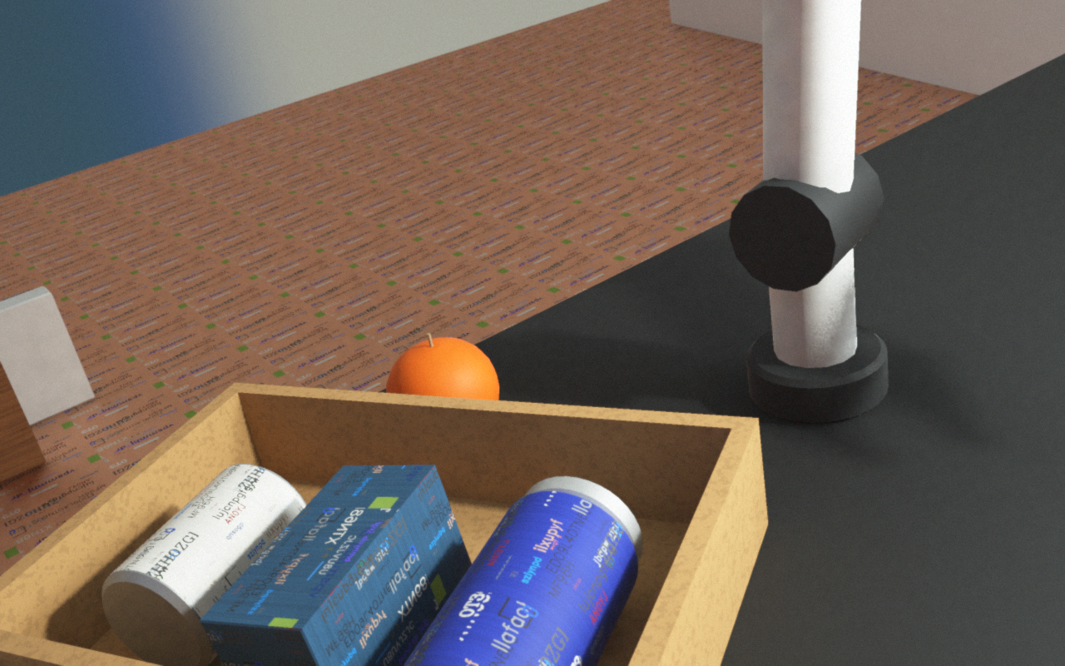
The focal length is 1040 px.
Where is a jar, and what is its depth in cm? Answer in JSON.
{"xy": [542, 583], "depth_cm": 49.3}
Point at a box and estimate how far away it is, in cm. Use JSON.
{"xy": [347, 575], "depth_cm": 50.8}
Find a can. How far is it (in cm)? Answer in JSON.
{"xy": [196, 564], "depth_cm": 57.3}
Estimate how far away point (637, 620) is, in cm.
56.7
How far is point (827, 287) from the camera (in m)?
0.682
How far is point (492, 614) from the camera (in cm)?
47.4
